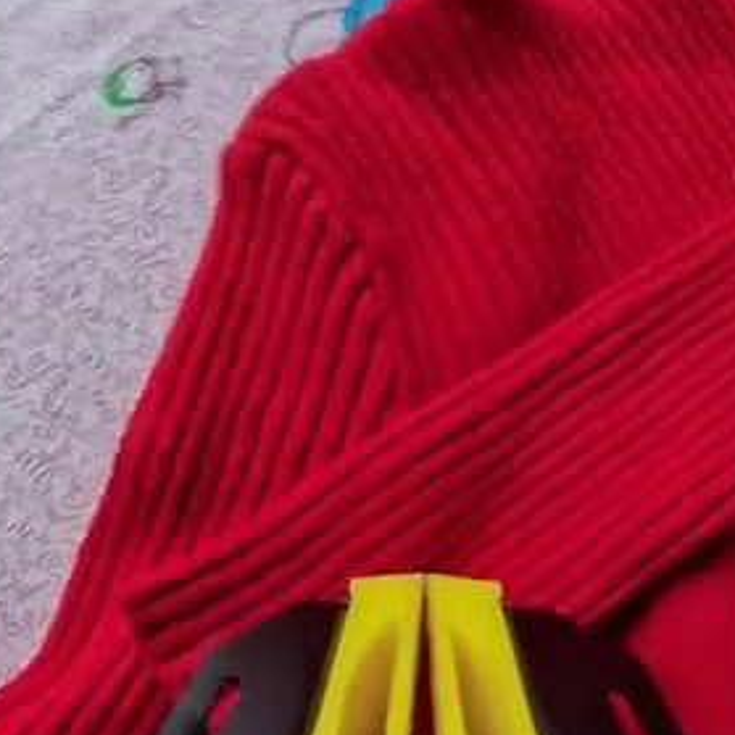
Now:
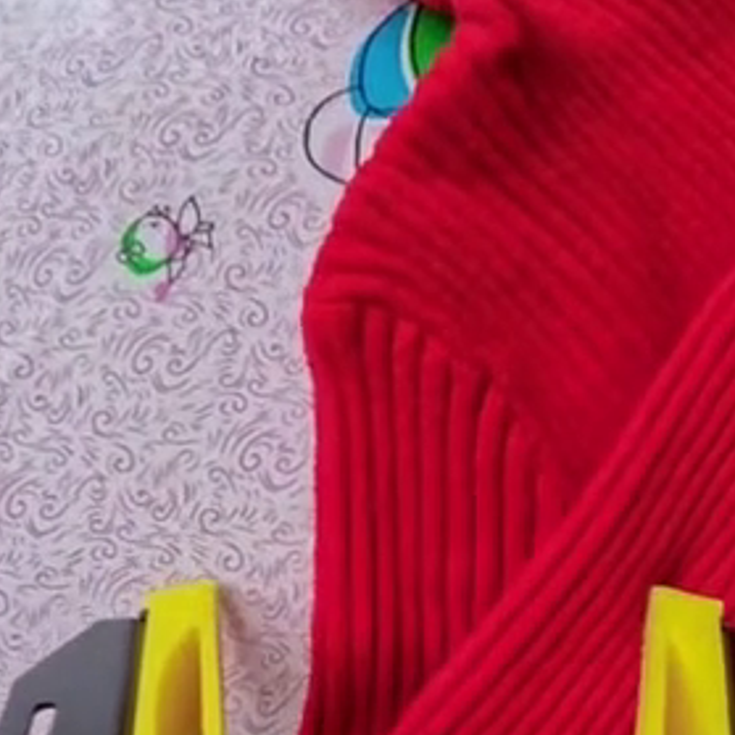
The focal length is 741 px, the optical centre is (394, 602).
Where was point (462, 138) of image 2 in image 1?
[413, 50]
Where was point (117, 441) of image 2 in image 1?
[39, 231]
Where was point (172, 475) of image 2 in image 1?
[71, 272]
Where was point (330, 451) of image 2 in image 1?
[199, 272]
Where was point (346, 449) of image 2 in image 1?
[213, 273]
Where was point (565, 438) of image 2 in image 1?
[413, 320]
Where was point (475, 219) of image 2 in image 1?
[398, 120]
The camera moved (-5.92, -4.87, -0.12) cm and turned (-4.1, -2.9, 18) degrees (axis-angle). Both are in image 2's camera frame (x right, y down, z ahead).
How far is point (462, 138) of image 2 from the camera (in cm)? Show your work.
Same point in image 1: (413, 50)
Lens distortion: too large to triangulate
Estimated depth: about 18.4 cm
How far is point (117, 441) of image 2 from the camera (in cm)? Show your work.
Same point in image 1: (39, 231)
Lens distortion: too large to triangulate
Estimated depth: about 21.0 cm
